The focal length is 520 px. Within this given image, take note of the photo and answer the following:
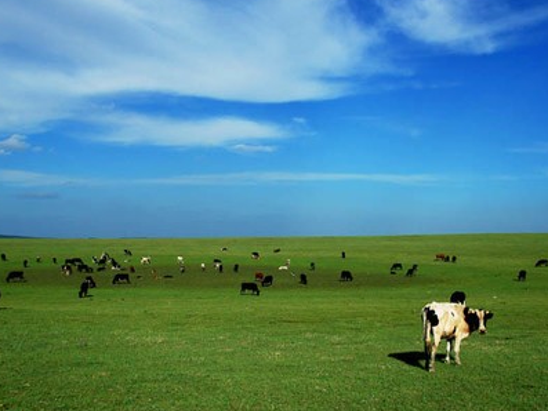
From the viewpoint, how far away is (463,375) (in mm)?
14443

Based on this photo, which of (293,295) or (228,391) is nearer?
(228,391)

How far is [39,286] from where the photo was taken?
47.3 m

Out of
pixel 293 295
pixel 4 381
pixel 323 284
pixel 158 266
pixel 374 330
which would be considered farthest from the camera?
pixel 158 266

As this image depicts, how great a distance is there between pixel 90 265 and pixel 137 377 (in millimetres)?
60508

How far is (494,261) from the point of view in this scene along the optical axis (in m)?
67.7

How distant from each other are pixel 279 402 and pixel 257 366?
3635mm

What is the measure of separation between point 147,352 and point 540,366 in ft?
42.3

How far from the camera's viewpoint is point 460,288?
142 ft

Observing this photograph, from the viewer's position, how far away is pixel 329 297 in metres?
38.0

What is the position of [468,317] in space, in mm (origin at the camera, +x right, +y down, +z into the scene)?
(6156, 3562, 16073)

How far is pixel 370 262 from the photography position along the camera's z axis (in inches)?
2671

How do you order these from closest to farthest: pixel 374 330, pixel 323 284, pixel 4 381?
pixel 4 381
pixel 374 330
pixel 323 284

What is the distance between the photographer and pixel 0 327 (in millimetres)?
23666

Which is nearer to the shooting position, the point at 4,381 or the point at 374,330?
the point at 4,381

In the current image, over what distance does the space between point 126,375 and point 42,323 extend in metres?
12.3

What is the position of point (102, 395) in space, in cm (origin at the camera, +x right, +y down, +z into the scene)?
(-426, 475, 1314)

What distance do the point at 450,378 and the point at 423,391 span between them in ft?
5.37

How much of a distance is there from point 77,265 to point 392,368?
180 ft

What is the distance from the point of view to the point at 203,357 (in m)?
17.2

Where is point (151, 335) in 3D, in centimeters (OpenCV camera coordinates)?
(-507, 543, 2182)

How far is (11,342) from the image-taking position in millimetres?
19917

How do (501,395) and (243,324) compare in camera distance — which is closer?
(501,395)
